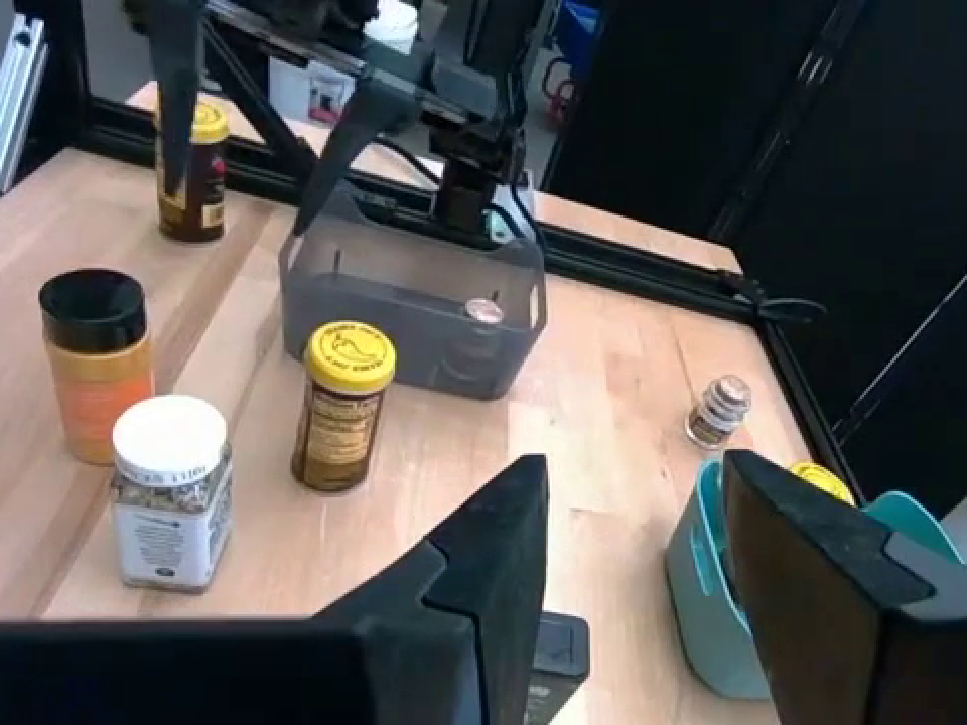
Teleop here, how wide is the lid at (351, 349) so I can set the jaws?
Answer:
About 0.05 m.
Find the distance between the lid at (351, 349) and the camera.
Answer:
About 0.37 m.
